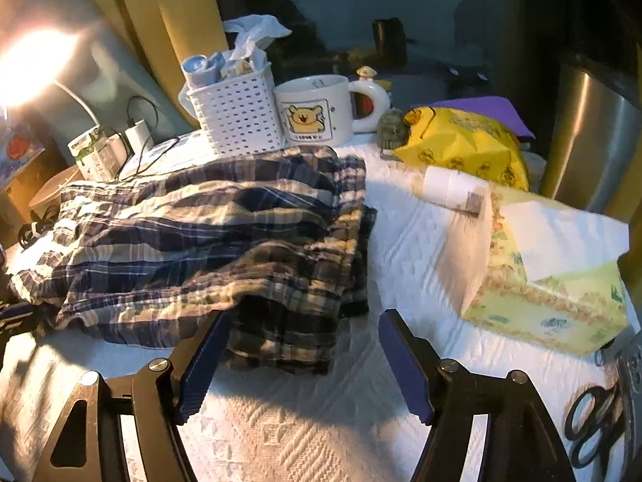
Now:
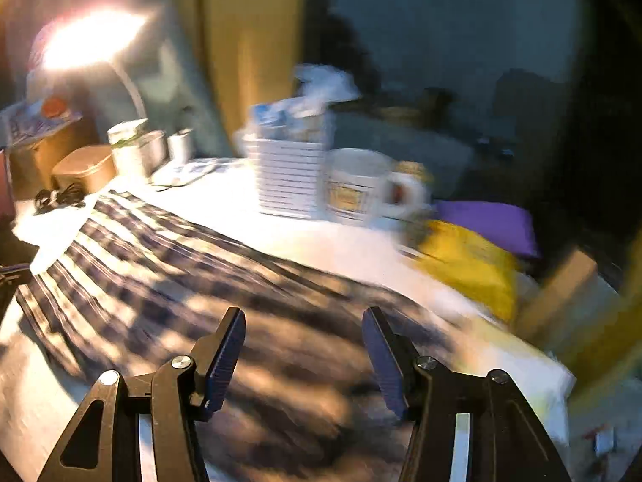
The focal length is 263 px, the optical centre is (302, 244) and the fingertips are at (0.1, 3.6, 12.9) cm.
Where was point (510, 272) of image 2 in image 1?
[513, 143]
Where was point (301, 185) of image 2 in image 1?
[254, 121]
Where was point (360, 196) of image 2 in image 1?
[319, 113]
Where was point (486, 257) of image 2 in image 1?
[482, 127]
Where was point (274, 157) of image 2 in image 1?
[216, 101]
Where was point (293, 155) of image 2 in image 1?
[235, 92]
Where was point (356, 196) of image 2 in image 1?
[316, 114]
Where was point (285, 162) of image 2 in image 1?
[230, 102]
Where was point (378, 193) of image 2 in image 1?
[337, 106]
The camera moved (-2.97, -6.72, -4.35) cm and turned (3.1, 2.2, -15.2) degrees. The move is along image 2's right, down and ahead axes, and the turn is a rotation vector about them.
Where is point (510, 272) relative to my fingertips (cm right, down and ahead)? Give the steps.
In image 1: (513, 143)
Lens distortion: too large to triangulate
Depth by eye ≈ 23.4 cm
Right of the camera ≈ 24.4 cm
Down from the camera ≈ 3.3 cm
Offset = (right, down, depth) - fingertips = (24.4, 3.3, 23.4) - (0.1, 3.6, 12.9) = (24.3, -0.3, 10.5) cm
If I closed now, would that point be between the fingertips? no
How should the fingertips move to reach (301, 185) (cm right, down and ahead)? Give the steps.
In image 1: (254, 121)
Lens distortion: too large to triangulate
Depth by eye ≈ 34.1 cm
Right of the camera = (x - centre x) * depth / focal length = (301 - 302) * 34.1 / 263 = -0.1 cm
Down from the camera = (y - centre y) * depth / focal length = (185 - 244) * 34.1 / 263 = -7.6 cm
Offset = (right, down, depth) - fingertips = (-0.1, -7.6, 34.1) - (0.1, 3.6, 12.9) = (-0.2, -11.2, 21.2) cm
If I closed now, would that point be between the fingertips? no
